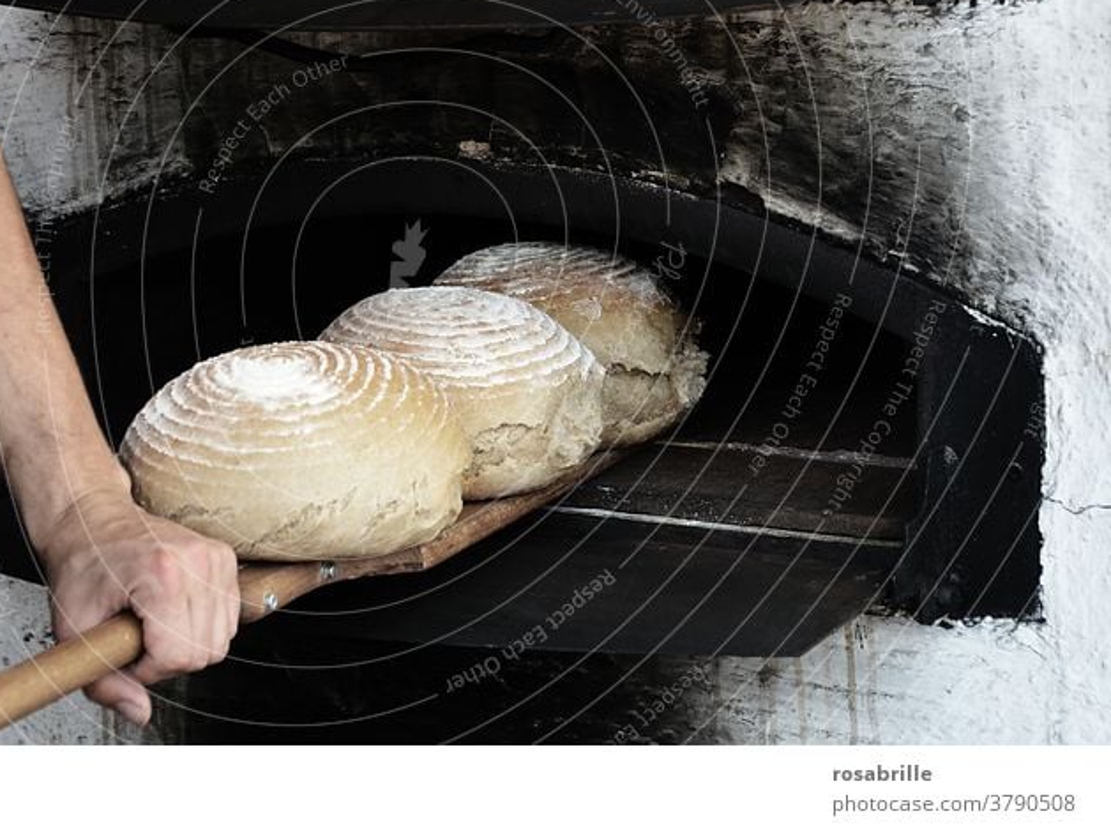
How far is the round bread loaf at column 301, row 453 from where the picture was taken?
Answer:
Approx. 5.8 ft
Along the viewing direction, how far away is the spot at column 1078, row 421?
Answer:
Approx. 6.2 ft
what depth is the spot at column 7, row 355 at
Answer:
Approx. 5.9 ft
What's the depth of the spot at column 827, row 244 in this frame?
Answer:
Approx. 6.4 ft
Checking: how far is the spot at column 1057, row 677 from my camera right now?
Answer:
Approx. 6.3 ft
How far apart are the spot at column 827, row 244 and the round bread loaf at column 301, row 453 in real space, point to point?
Answer:
Approx. 1.4 ft
